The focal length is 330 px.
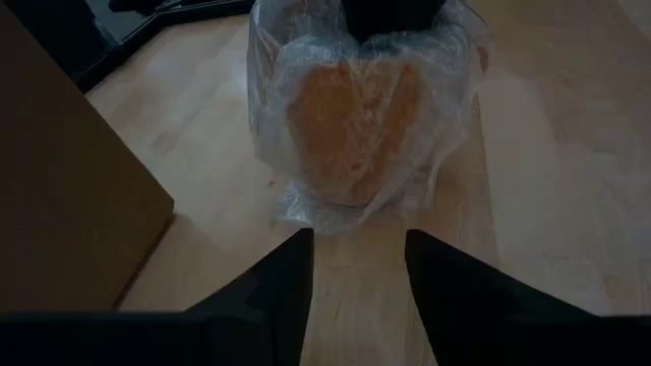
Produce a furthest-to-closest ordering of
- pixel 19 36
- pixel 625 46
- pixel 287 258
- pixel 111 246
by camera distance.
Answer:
pixel 625 46 → pixel 111 246 → pixel 19 36 → pixel 287 258

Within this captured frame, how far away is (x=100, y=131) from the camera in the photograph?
17.8 cm

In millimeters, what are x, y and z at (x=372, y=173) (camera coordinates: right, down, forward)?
(23, -6, 172)

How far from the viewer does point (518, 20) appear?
0.33 meters

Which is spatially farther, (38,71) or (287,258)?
(38,71)

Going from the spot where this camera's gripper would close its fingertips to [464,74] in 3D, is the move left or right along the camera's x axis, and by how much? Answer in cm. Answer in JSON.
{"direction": "right", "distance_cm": 5.1}

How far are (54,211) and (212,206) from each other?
0.09 m

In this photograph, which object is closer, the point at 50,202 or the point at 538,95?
the point at 50,202

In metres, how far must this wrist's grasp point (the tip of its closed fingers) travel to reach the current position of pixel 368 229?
0.09

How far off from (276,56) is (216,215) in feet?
0.42

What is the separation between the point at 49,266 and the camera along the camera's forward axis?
16.1 cm

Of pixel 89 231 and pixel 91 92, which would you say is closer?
pixel 89 231

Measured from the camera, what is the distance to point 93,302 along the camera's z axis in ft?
0.60

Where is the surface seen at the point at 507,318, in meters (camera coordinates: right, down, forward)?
(0.031, 0.023, 0.056)

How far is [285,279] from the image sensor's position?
0.228 ft

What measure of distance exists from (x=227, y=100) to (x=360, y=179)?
0.22 meters

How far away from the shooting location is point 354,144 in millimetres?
161

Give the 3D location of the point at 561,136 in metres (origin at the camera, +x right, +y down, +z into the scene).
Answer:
(0.155, -0.032, 0.216)

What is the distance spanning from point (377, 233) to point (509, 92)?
165 millimetres

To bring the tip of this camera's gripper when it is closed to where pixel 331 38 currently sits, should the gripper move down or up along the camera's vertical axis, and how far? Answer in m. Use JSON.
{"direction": "up", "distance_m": 0.085}

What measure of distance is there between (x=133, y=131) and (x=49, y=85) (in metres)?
0.20

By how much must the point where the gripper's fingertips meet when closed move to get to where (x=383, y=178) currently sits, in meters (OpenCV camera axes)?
(0.019, -0.023, 0.065)

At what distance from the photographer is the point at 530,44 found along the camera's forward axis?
298mm

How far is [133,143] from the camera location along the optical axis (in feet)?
1.06

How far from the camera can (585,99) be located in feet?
0.77

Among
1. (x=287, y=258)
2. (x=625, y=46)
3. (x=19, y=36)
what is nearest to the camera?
(x=287, y=258)

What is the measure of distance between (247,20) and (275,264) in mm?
506
